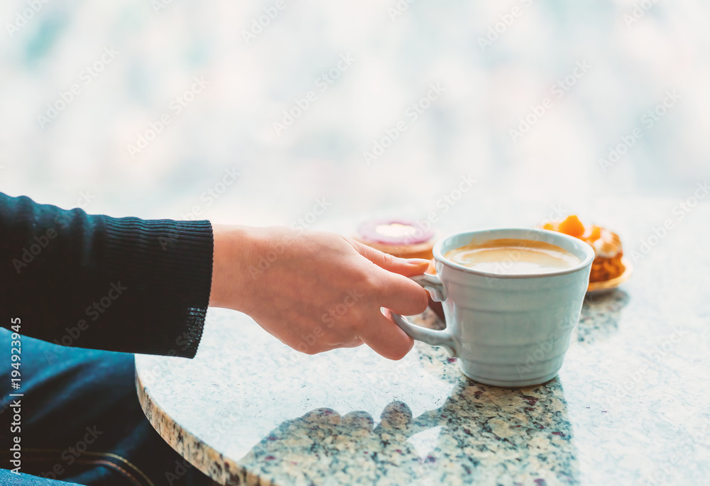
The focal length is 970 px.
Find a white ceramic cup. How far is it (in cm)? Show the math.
Pixel: (505, 310)
Edges: (405, 331), (585, 291)
Span in the image = √((585 - 405)² + (331 - 291)²) = 184 px
True span ≈ 11.3 cm
Distance = focal length × true span / span in the image = 970 × 11.3 / 184 = 59.6 cm
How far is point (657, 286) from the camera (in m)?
0.745
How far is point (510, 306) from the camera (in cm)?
57.6
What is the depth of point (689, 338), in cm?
66.1
